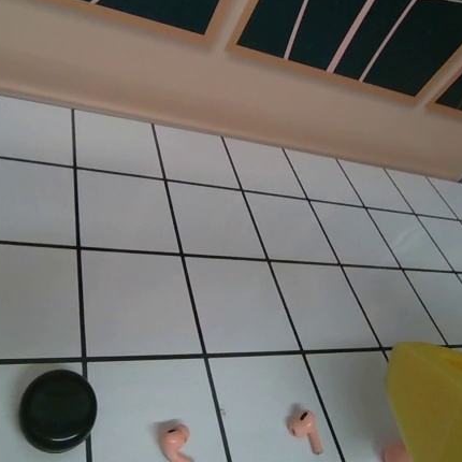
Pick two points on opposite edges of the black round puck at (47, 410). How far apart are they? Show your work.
Real span: about 4.8 cm
Edge pixels: (18, 410), (96, 410)
Span in pixels = 96 - 18 = 78 px
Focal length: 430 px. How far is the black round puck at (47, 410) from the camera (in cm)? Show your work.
Depth = focal length * real span / span in pixels = 430 * 4.8 / 78 = 26.5 cm
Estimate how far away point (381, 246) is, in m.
0.540
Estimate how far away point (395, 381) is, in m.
0.091
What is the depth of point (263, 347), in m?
0.374
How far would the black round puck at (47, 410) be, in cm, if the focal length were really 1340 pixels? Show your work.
Depth = focal length * real span / span in pixels = 1340 * 4.8 / 78 = 82.5 cm
